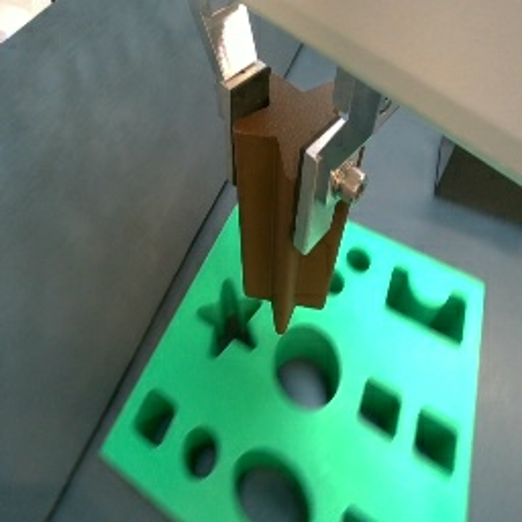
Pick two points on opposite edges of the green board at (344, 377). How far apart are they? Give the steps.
True span ≈ 25.0 cm
Edge pixels: (148, 361), (476, 389)
Span in the image = √((476 − 148)² + (389 − 361)²) = 329 px
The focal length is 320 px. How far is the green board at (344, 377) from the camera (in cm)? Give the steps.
Depth = focal length × true span / span in the image = 320 × 25.0 / 329 = 24.3 cm
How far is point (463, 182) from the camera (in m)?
0.364
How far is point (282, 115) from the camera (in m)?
0.138
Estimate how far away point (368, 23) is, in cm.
6.6
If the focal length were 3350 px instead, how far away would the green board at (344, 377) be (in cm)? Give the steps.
Depth = focal length × true span / span in the image = 3350 × 25.0 / 329 = 254.6 cm
